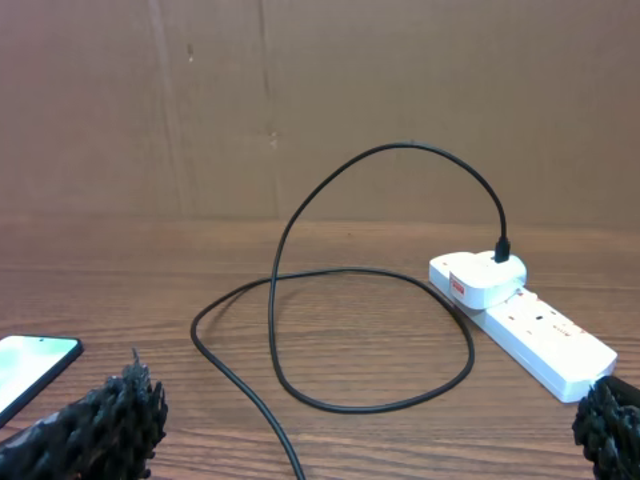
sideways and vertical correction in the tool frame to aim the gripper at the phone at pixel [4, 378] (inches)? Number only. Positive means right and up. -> [-12, -7]
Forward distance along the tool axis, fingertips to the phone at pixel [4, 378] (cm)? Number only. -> 19
